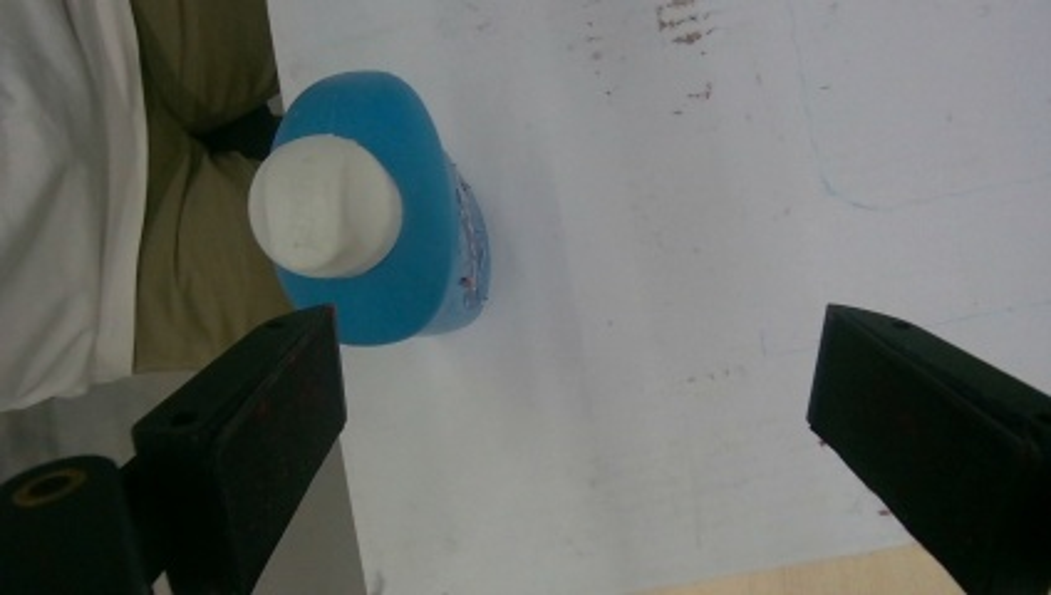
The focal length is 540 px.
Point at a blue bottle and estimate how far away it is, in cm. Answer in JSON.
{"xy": [375, 209], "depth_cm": 12.0}
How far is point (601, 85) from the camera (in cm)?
31.0
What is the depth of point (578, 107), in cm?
31.0
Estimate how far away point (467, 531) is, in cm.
30.7
